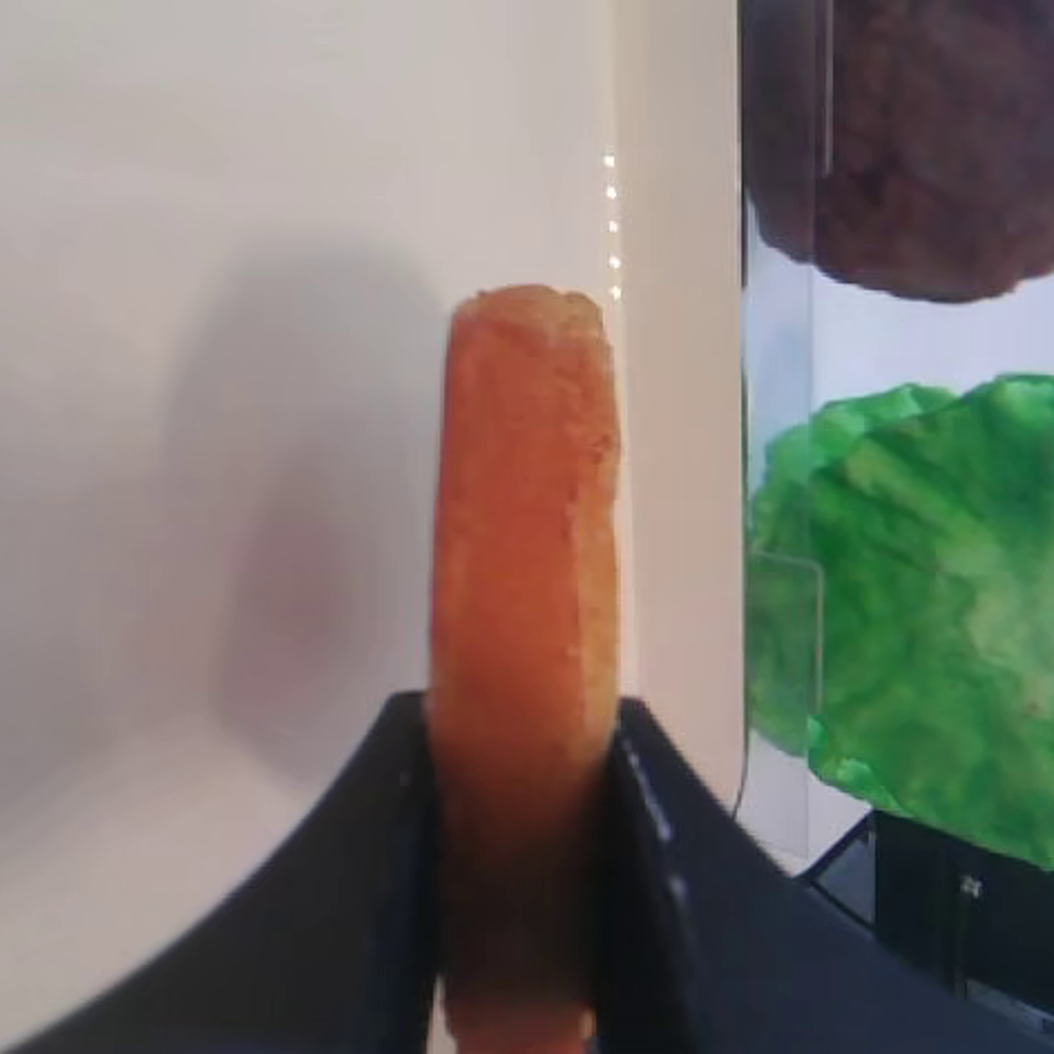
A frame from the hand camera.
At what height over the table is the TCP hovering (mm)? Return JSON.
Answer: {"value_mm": 69}
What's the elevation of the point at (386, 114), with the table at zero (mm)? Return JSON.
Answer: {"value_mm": 0}
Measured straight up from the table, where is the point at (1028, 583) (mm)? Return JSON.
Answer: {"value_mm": 61}
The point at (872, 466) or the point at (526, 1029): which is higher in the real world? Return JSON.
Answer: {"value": "point at (526, 1029)"}
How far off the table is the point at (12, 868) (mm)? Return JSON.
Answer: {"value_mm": 0}
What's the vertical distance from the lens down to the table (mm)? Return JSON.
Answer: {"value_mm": 146}
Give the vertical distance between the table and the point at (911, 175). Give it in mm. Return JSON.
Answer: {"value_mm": 43}
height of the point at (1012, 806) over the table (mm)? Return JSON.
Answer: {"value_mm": 62}
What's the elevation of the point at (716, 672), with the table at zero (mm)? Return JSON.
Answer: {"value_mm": 15}
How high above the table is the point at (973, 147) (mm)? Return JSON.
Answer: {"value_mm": 54}
